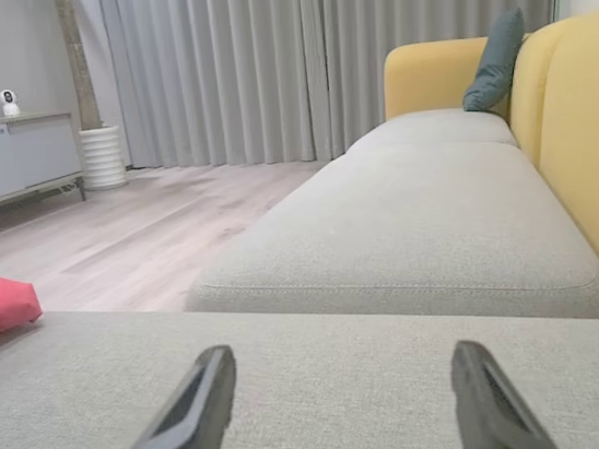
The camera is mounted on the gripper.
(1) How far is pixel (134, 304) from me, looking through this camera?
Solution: About 5.3 ft.
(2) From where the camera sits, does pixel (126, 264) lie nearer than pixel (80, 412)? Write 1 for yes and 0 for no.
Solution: 0
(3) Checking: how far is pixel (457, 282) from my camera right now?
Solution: Somewhere near 2.1 ft.
